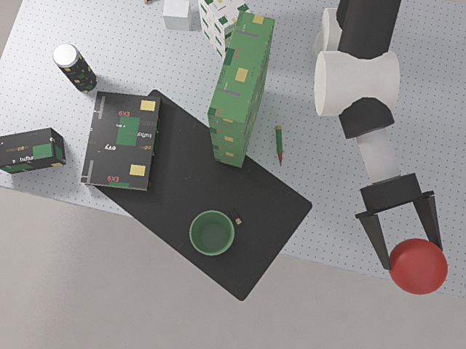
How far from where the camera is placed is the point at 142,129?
983 mm

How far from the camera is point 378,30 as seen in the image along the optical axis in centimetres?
59.3

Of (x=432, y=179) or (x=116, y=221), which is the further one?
(x=116, y=221)

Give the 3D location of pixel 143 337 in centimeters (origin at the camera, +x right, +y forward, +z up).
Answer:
(-30.7, 155.8, -56.3)

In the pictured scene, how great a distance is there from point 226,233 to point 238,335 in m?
0.742

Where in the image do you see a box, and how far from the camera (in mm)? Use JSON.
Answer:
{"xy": [31, 150], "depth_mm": 932}

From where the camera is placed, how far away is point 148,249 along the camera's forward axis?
1.623 meters

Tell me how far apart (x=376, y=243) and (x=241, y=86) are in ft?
1.024

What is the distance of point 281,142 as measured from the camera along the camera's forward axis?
0.994 m

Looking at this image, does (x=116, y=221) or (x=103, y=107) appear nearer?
(x=103, y=107)

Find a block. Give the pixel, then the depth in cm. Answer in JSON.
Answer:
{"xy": [177, 14], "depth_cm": 101.0}

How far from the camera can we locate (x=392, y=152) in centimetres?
60.9

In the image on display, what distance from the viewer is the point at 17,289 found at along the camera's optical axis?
1.595 meters

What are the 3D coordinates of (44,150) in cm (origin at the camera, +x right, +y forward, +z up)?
(-38.7, 93.1, 4.9)

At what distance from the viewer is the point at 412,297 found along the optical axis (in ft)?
5.191

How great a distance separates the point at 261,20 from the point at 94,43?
1.620 feet

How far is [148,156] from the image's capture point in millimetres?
970

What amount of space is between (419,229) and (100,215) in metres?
1.119

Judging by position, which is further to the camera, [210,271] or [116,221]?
[116,221]
